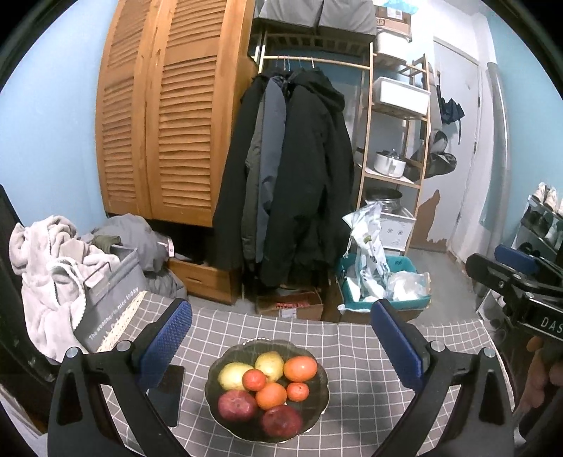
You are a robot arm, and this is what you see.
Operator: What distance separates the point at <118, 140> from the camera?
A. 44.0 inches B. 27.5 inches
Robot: B.
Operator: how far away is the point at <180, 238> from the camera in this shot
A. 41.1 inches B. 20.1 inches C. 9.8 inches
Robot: A.
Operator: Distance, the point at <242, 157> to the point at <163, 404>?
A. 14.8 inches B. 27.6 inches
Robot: B.
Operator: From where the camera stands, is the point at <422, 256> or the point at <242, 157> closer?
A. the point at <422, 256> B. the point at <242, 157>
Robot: B.
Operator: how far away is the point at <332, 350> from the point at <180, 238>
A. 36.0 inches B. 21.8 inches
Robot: A.
